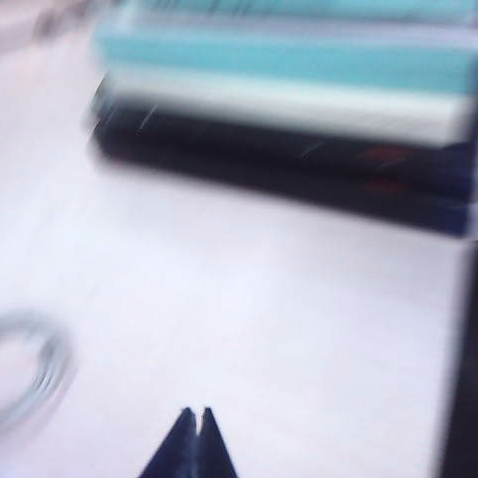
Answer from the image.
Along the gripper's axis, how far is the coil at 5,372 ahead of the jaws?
14.5 cm
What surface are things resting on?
A plain white surface.
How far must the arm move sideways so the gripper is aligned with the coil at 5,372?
15.2 cm to the left
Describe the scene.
A blurry view shows a pale surface with a stack of teal, white and black items across the top. A greyish ring-shaped object is partly visible at the left edge, and two dark pointed gripper tips poke in from the bottom.
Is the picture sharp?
No, it is noticeably blurred.
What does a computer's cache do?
It keeps frequently used data close at hand so it can be accessed faster.
